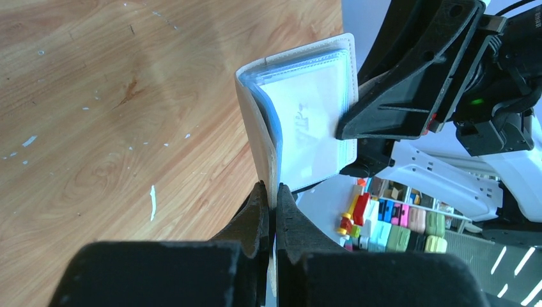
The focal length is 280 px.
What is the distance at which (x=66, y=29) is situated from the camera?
0.174 meters

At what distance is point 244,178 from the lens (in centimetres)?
37.2

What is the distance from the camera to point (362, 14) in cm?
61.4

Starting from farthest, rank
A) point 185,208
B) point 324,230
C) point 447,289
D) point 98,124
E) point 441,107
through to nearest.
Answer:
point 324,230
point 185,208
point 441,107
point 98,124
point 447,289

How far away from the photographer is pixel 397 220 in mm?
4063

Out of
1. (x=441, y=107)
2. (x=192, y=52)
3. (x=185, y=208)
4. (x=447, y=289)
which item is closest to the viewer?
(x=447, y=289)

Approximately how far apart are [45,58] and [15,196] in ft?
0.282

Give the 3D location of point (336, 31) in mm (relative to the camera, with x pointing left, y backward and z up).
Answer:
(-126, -573, 261)

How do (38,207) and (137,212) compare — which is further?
(137,212)

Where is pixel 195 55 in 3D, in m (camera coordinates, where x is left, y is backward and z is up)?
(0.078, -0.268, 0.098)

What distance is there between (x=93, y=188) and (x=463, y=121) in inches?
13.77

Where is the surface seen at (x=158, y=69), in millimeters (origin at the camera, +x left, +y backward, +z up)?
(100, -235, 74)

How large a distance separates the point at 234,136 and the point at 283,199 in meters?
0.235

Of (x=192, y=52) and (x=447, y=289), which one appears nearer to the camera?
(x=447, y=289)

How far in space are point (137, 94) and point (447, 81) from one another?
0.792 ft

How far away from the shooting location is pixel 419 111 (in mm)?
211

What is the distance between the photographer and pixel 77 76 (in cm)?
18.4

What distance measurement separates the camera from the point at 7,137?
0.520ft

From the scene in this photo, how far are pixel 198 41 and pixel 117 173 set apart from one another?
0.470ft

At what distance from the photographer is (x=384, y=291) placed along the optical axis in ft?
0.101

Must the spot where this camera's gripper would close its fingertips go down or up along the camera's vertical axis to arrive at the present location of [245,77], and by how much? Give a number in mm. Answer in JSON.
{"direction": "up", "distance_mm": 59}

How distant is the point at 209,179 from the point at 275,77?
18.8 cm

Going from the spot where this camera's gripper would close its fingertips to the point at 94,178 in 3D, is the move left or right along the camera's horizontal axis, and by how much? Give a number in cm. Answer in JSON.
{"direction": "left", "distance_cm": 13.4}

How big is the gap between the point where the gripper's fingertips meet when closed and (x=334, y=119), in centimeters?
7.2

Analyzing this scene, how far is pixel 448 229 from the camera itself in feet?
13.556

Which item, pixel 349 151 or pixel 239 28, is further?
pixel 239 28

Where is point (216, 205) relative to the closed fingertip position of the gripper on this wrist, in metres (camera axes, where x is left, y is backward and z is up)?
(0.070, -0.182, -0.042)
